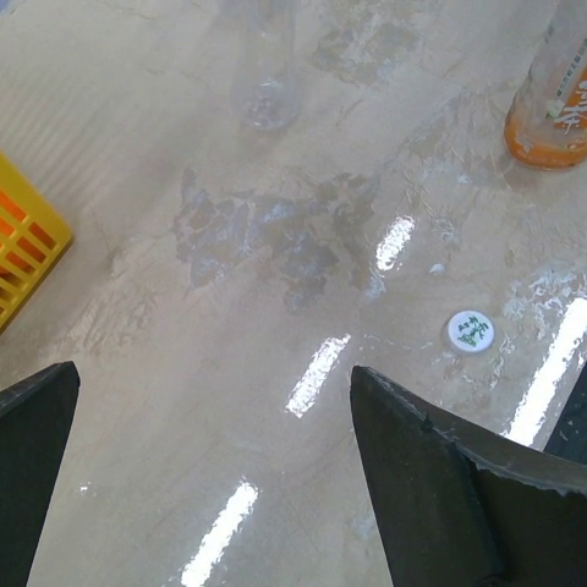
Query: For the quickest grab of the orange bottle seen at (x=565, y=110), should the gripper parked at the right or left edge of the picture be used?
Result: Right
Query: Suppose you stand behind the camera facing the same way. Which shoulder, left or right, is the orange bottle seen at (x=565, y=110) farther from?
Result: Left
